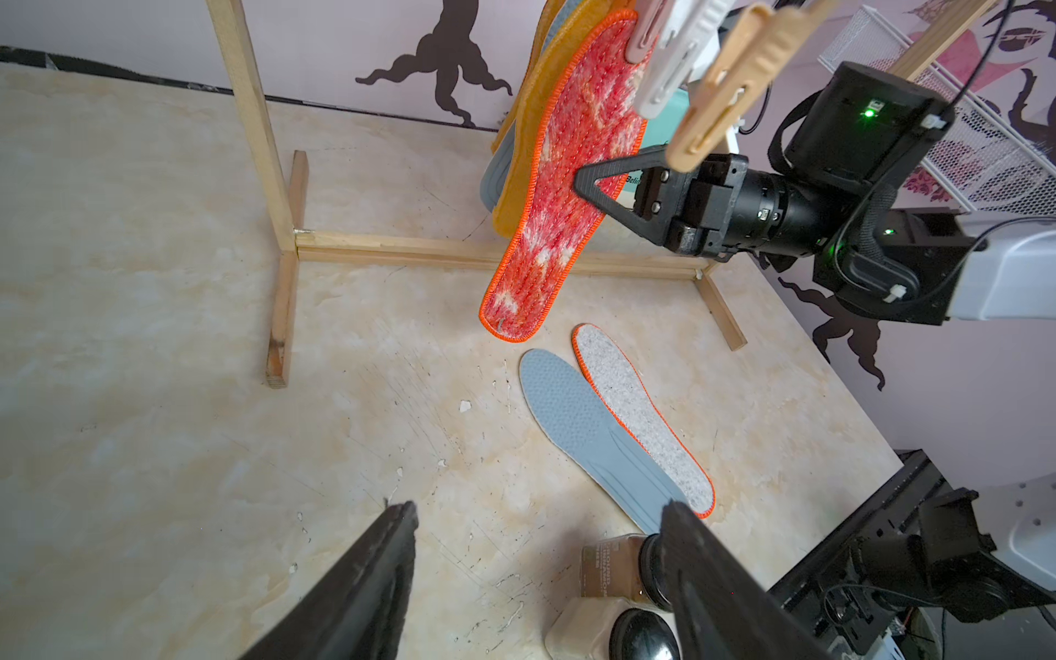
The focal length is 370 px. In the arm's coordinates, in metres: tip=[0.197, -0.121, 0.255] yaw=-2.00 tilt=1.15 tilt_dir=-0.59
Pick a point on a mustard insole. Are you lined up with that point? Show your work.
Mustard insole: at (522, 171)
Spot straight below the gripper: (420, 583)
Offset right in the image ≈ 0.009 m
Offset up in the image ≈ 0.222 m
Image right, in the arm's axes = (cos(yaw), sin(yaw)) = (cos(-2.00), sin(-2.00)) = (-0.416, -0.909)
Image up, in the arm's axes = (-sin(yaw), cos(yaw)) = (0.909, -0.416)
Move = offset right * image right + offset up * image up = 0.009 * (-0.416, -0.909) + 0.222 * (0.909, -0.416) = (0.198, -0.101) m
Goal = tip + move = (0.197, -0.121) + (0.198, -0.101) = (0.395, -0.222) m
Distance to move = sqrt(0.198^2 + (-0.101)^2) = 0.222 m
Lined up (within 0.02 m)? 0.222 >= 0.02, so no
